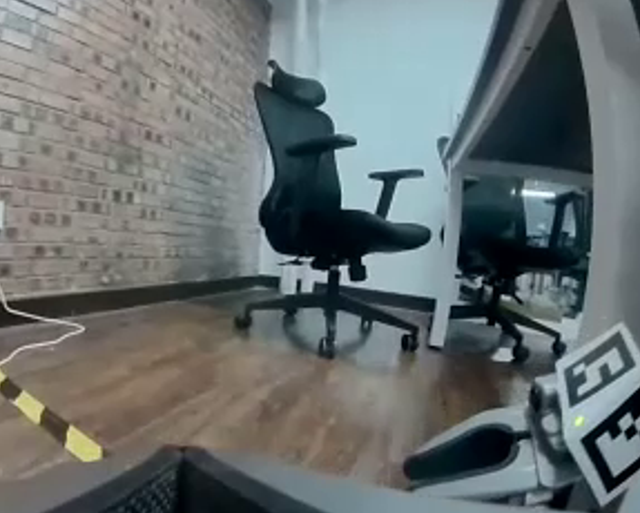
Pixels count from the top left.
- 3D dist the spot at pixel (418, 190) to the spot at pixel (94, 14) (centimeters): 199
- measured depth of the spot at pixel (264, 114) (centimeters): 129
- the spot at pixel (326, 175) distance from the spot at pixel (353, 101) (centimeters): 106
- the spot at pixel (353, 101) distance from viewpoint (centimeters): 232
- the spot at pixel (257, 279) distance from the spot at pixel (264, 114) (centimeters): 146
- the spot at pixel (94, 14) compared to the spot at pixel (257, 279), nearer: spot at pixel (94, 14)
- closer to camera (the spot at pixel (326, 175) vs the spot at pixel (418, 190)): spot at pixel (326, 175)
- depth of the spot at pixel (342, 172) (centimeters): 234
